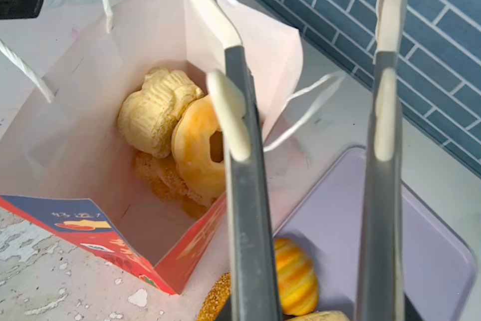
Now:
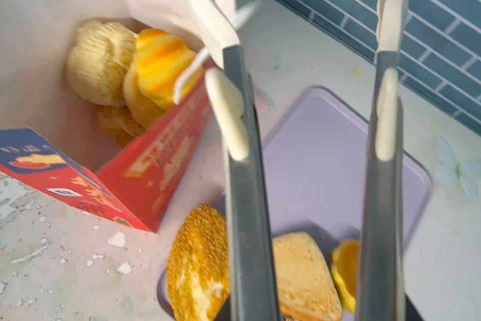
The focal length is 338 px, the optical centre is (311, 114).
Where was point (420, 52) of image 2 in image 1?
[470, 121]
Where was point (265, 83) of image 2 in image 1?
[304, 136]
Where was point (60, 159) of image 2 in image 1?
[106, 224]
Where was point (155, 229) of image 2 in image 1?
[180, 290]
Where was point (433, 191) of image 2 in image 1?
[477, 274]
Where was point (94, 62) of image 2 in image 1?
[154, 114]
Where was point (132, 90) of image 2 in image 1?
[183, 144]
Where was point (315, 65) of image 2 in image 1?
[357, 122]
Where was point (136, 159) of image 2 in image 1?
[196, 238]
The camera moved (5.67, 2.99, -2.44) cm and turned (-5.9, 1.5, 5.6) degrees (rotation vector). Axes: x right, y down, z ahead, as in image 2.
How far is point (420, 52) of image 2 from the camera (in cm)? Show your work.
Same point in image 1: (470, 121)
Lens distortion: small
Without the rotation = (470, 121) rotated by (5.9, -1.5, -5.6) degrees = (458, 71)
Shift in x = 458 - 420 = 38 px
Pixels from centre = 458 - 311 = 147 px
Depth = (focal length × move right - pixels from centre × move ahead) / shift = (338 × 5.67 - 147 × (-2.44)) / 38 = (1916.46 - (-358.68)) / 38 = 2275.14 / 38 = 59.9 cm
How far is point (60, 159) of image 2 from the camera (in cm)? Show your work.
Same point in image 1: (106, 224)
Lens distortion: small, but non-square pixels can throw off triangulation
Estimated depth ≈ 27.6 cm
